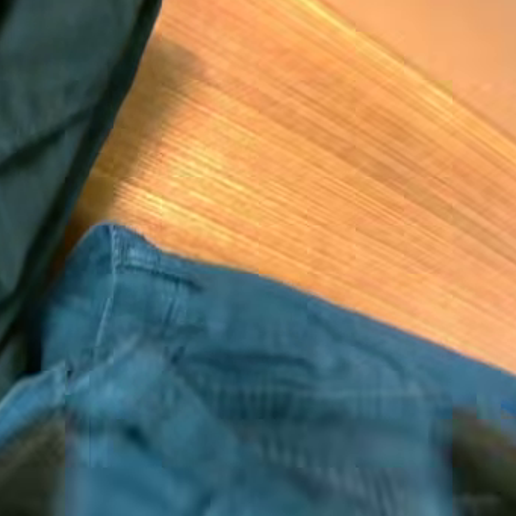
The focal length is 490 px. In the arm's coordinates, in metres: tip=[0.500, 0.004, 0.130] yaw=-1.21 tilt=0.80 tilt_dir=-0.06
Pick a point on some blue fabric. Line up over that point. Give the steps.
Blue fabric: pixel (256, 407)
Where the gripper would land: (136, 405)
Offset right in the image ≈ 0.060 m
Offset up in the image ≈ -0.002 m
Image right, in the arm's axes = (cos(yaw), sin(yaw)) = (cos(-1.21), sin(-1.21)) = (0.353, -0.936)
Image up, in the arm's axes = (-sin(yaw), cos(yaw)) = (0.936, 0.353)
Move = offset right · image right + offset up · image up = 0.060 · (0.353, -0.936) + (-0.002) · (0.936, 0.353) = (0.019, -0.057) m
Target = tip + move = (0.500, 0.004) + (0.019, -0.057) = (0.519, -0.053) m
Distance to move = √(0.019² + (-0.057)²) = 0.060 m
Already lined up (within 0.02 m)? 0.060 ≥ 0.02, so no
